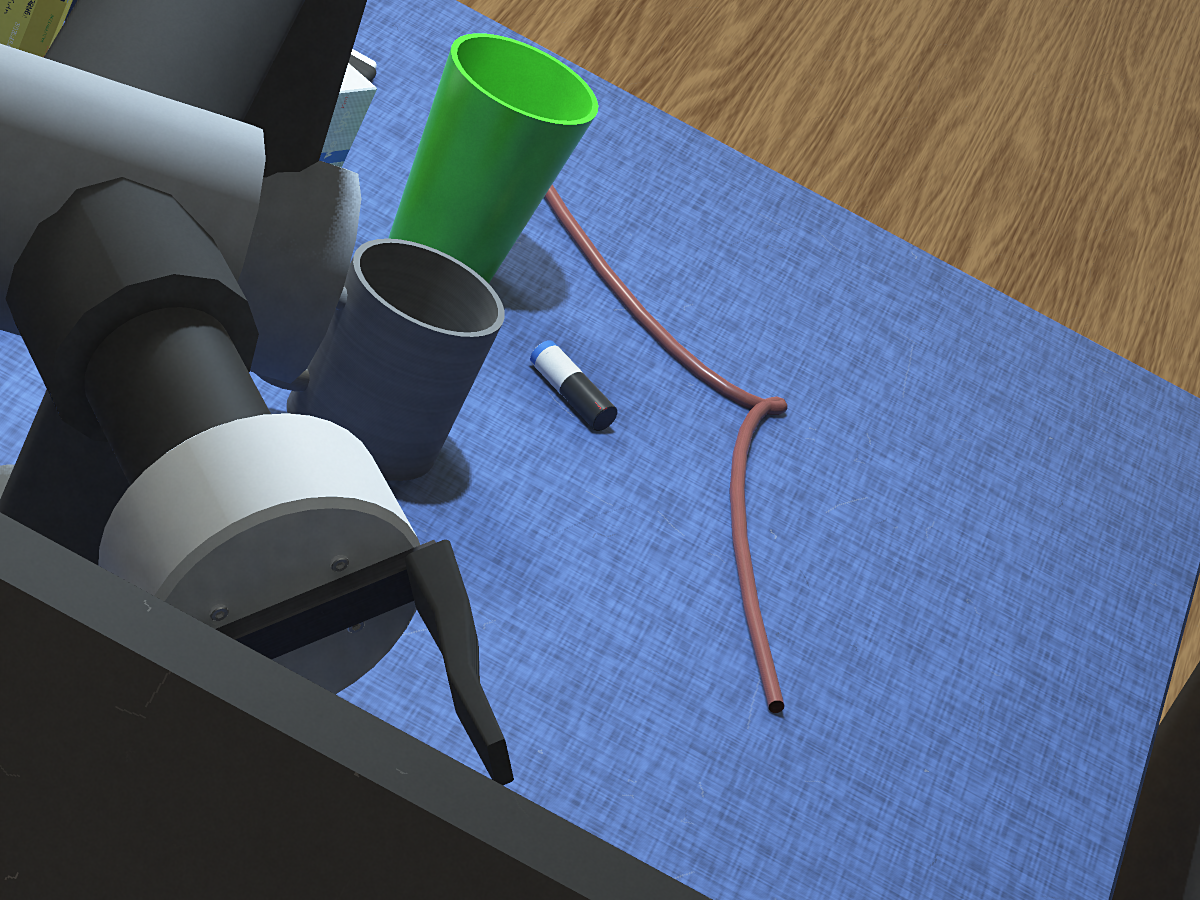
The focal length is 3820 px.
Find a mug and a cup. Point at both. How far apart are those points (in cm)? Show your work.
Mug: at (400, 353), depth ≈ 159.3 cm
Cup: at (491, 148), depth ≈ 173.5 cm
Gap in the image plane ≈ 10.2 cm
Depth gap = 173.5 − 159.3 = 14.2 cm
Total distance = √(gap in the image plane² + depth gap²) = √(10.2² + 14.2²) = 17.5 cm
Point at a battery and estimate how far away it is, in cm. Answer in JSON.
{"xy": [573, 385], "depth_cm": 174.0}
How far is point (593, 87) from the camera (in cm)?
203.9
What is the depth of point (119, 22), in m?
1.142
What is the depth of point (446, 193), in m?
1.754
